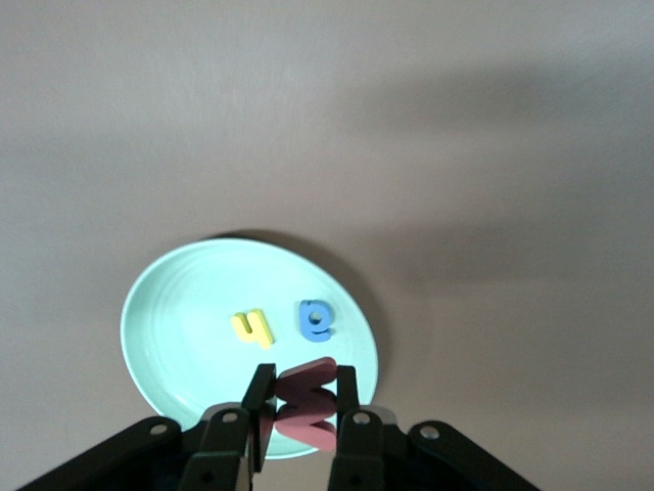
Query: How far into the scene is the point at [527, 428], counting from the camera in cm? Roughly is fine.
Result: About 33 cm.
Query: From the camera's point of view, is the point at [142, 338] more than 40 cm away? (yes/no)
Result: No.
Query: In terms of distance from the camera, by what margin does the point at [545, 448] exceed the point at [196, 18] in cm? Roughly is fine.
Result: 9 cm farther.
